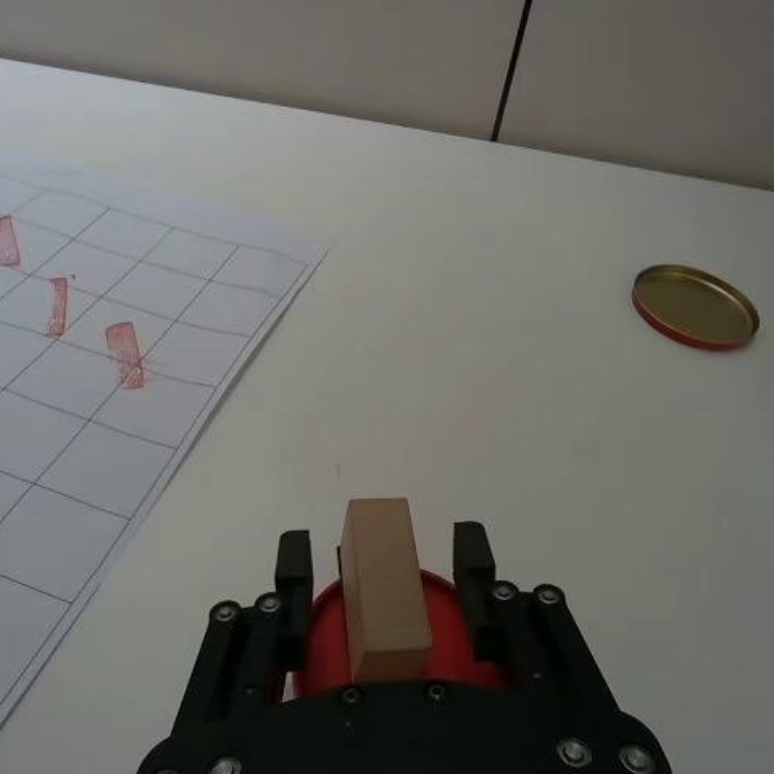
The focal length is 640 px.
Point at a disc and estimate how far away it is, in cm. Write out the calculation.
Location: (694, 305)
Edges: (635, 279), (753, 338)
Size in pixels = √((753 - 635)² + (338 - 279)²) = 132 px
Actual size ≈ 7.2 cm
Depth = focal length × actual size / size in pixels = 640 × 7.2 / 132 = 34.9 cm
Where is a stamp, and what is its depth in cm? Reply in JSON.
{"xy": [387, 587], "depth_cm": 15.4}
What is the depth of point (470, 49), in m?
0.438
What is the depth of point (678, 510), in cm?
28.0
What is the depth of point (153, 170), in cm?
38.9
